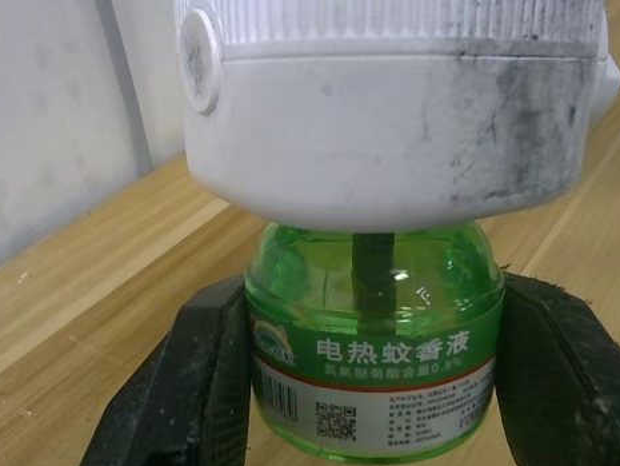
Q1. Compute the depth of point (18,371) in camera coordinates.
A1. Approximately 0.238 meters.

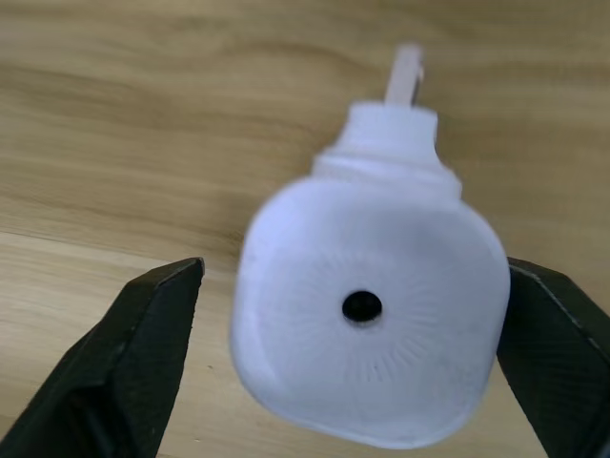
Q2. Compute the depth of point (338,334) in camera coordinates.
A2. Approximately 0.078 meters.

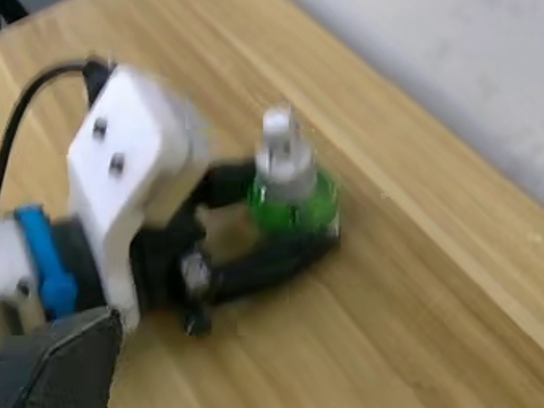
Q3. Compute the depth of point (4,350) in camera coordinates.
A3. Approximately 0.080 meters.

